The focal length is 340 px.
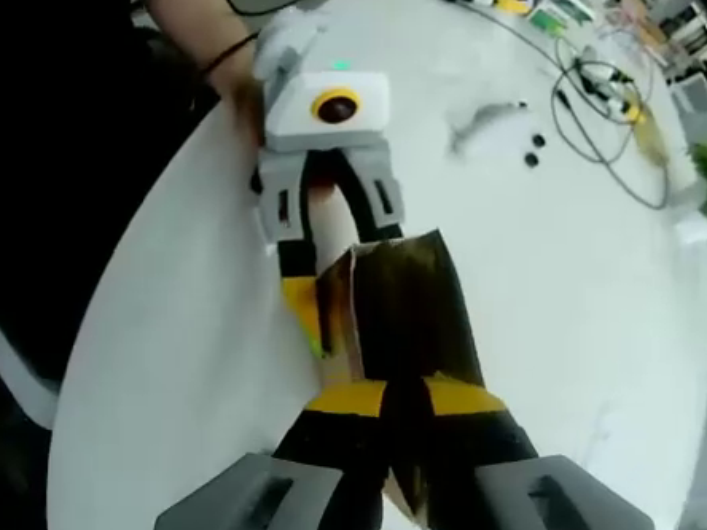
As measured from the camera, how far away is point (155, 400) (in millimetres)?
222

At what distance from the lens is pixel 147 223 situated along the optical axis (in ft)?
0.813

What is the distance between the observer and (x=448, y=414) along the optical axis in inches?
3.62

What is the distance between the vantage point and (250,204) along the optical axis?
279mm

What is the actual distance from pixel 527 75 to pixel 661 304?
0.506 m

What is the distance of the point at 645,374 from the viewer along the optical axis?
38.9cm

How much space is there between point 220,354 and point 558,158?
0.497 meters

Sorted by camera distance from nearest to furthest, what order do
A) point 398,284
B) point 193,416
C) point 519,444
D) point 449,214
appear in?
point 519,444
point 398,284
point 193,416
point 449,214

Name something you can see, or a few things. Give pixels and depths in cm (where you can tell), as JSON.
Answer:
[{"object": "box", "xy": [397, 298], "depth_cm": 12.6}, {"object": "brown mask sheet", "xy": [413, 481]}]

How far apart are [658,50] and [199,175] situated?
1.534 m

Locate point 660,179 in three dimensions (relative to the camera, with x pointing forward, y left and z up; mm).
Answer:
(555, -746, 191)

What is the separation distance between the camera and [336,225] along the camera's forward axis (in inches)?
11.77

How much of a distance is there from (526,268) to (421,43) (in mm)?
332

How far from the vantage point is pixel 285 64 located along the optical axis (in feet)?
0.537

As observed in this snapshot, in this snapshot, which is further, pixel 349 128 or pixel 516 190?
pixel 516 190

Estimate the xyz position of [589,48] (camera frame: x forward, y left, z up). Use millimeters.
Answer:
(483, -501, 462)

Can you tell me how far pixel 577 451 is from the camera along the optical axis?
0.319 m
